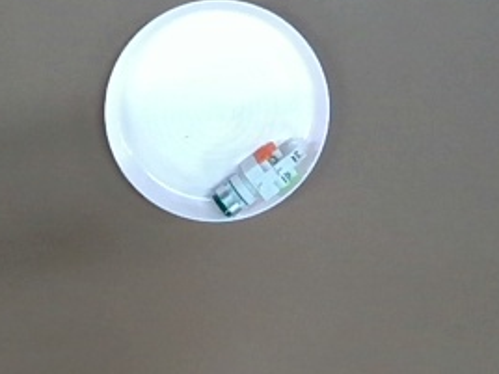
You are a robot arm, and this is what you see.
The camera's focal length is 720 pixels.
estimated width of the pink plate @ (198,84) (inches): 7.3
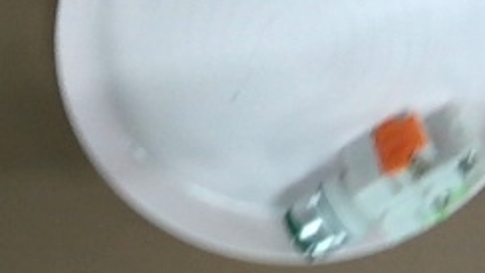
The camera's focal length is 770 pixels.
estimated width of the orange fleck @ (398,138) (inches): 0.8
